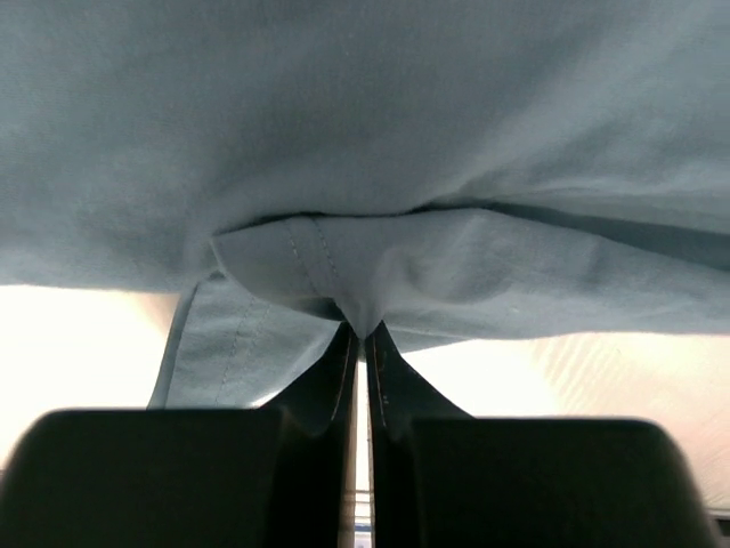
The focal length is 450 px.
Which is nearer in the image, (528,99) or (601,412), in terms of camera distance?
(528,99)

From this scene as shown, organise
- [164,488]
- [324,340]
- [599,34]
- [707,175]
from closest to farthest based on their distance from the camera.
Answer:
[164,488] → [599,34] → [707,175] → [324,340]

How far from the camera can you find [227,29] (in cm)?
9.3

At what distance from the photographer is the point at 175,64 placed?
0.098 metres

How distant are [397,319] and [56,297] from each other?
0.404 feet

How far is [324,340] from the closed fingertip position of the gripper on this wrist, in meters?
0.019

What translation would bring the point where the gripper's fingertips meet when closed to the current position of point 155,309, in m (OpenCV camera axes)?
(-0.076, -0.007, 0.012)

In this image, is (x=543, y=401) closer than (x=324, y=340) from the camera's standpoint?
No

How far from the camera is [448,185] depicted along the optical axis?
115 millimetres

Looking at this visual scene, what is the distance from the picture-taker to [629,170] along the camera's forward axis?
0.372ft

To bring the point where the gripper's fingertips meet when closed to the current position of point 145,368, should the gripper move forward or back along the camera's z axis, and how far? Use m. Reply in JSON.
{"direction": "forward", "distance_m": 0.039}

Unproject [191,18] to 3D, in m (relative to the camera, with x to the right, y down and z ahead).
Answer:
(-0.036, -0.054, 0.091)

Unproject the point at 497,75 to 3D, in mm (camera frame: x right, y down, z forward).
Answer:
(29, -45, 97)

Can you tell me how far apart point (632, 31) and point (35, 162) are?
0.468ft

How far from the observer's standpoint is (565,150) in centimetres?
11.1

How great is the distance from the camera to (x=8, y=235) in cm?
12.1

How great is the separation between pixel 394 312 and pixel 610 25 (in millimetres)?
93

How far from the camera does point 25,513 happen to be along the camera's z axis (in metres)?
0.030

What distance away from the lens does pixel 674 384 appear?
183 millimetres

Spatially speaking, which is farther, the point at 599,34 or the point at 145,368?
the point at 145,368

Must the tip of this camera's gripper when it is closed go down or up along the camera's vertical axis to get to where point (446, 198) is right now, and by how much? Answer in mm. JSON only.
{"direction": "up", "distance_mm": 40}

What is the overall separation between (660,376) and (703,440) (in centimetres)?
7.2

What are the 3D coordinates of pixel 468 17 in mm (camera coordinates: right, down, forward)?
(21, -54, 90)

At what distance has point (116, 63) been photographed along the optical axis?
0.322ft

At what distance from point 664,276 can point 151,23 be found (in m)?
0.147

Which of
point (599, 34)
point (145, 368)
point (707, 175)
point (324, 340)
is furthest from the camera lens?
point (145, 368)
